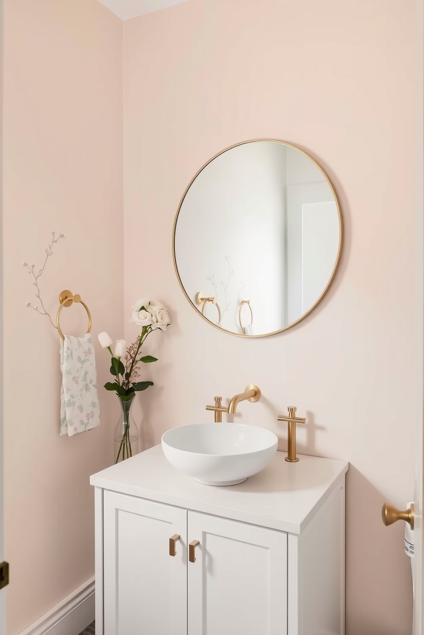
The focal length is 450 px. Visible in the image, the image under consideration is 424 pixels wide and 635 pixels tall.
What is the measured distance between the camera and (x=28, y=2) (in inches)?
61.1

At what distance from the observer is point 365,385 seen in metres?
1.53

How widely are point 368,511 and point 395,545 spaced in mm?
126

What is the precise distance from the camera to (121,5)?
190 cm

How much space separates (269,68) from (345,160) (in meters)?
0.47

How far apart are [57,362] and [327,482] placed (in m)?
1.03

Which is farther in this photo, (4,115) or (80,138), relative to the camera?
(80,138)

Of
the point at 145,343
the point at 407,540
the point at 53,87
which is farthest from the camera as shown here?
the point at 145,343

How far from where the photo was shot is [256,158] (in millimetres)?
1704

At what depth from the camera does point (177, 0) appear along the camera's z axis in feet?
6.05

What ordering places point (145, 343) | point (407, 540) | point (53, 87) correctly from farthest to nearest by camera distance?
point (145, 343) > point (53, 87) > point (407, 540)

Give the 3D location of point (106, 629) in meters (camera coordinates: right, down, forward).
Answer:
(-0.34, 1.01, 1.47)

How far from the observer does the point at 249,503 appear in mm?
1239

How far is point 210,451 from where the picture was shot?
62.8 inches

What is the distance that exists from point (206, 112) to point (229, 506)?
145 cm

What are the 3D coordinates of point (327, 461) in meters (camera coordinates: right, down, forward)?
(0.39, 0.49, 1.55)

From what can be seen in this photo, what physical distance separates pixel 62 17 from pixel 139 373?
1.41 m

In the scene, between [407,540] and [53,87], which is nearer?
[407,540]

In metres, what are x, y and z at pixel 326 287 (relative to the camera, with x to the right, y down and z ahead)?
(0.39, -0.10, 1.57)

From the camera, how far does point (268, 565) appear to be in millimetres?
1184

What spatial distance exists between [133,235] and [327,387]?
1.06 m

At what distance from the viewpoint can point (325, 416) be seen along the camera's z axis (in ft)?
5.23

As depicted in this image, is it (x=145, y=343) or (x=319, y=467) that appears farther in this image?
(x=145, y=343)
